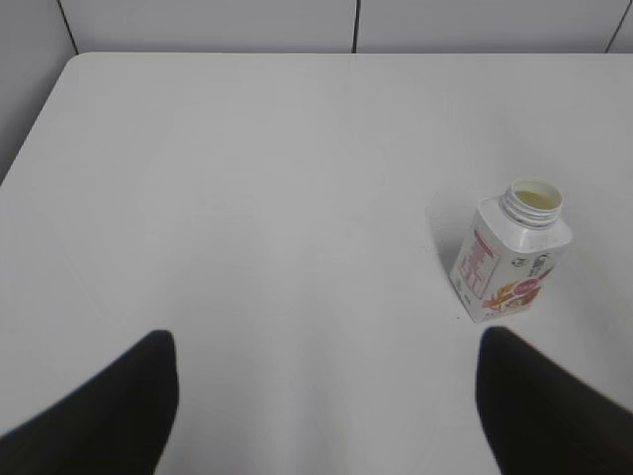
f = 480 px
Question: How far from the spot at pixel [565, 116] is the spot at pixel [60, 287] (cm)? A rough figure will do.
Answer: approx. 60 centimetres

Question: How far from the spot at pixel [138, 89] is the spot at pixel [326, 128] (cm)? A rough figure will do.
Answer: approx. 26 centimetres

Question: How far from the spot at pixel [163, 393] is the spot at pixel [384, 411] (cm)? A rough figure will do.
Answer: approx. 27 centimetres

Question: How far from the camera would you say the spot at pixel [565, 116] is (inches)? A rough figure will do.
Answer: approx. 24 inches

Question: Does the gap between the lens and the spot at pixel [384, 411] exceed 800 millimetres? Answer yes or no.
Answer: no

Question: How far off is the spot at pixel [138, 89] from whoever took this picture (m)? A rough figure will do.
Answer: approx. 0.64 metres

